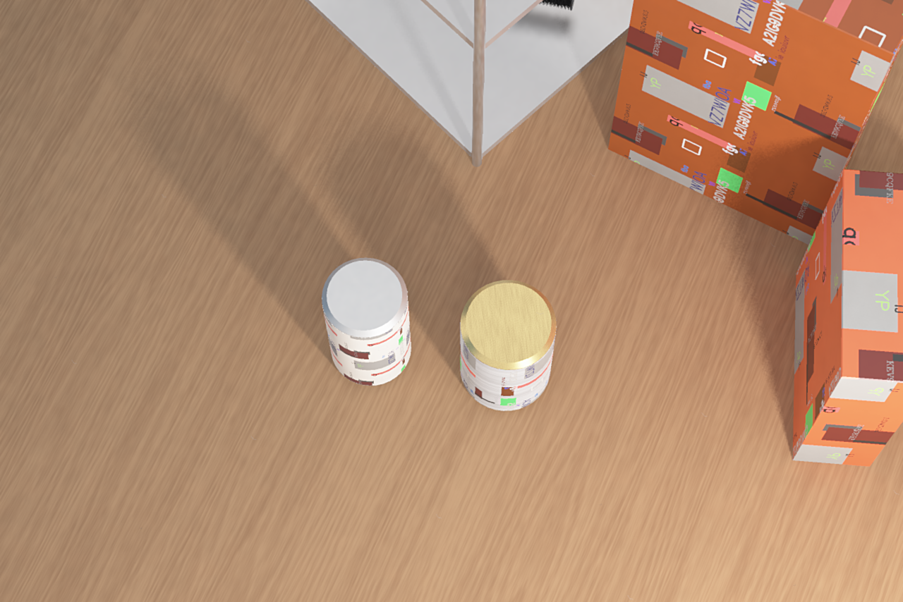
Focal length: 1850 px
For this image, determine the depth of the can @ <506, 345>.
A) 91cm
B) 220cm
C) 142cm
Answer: C)
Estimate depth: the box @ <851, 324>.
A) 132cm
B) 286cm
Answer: A)
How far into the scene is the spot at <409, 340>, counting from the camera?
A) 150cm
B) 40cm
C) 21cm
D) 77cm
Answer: A)
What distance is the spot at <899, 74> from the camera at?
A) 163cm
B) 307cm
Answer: A)
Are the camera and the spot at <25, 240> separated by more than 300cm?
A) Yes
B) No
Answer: B)
